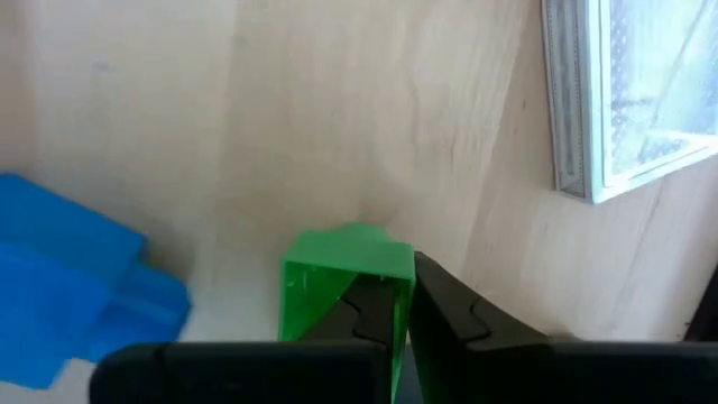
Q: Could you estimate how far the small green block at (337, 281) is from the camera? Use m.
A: The depth is 0.091 m.
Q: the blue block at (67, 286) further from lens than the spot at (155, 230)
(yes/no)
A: No
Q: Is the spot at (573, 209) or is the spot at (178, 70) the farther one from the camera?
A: The spot at (573, 209) is the more distant one.
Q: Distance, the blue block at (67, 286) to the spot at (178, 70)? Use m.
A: Around 0.061 m.
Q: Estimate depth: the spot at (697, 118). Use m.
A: Estimated at 0.134 m.
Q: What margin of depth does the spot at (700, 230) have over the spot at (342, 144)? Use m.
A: Something like 0.062 m.
